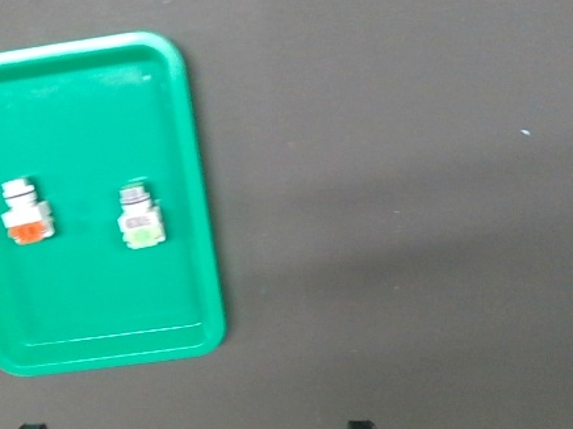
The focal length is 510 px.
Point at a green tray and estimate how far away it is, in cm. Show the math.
Position in the image: (84, 117)
Edge pixels: (38, 48), (88, 368)
Apparent size = √((88 − 38)² + (368 − 48)²) = 324 px
Real size ≈ 33.1 cm
Depth = focal length × real size / apparent size = 510 × 33.1 / 324 = 52.1 cm
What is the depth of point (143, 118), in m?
0.501
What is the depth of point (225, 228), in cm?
54.1
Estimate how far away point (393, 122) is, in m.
0.502
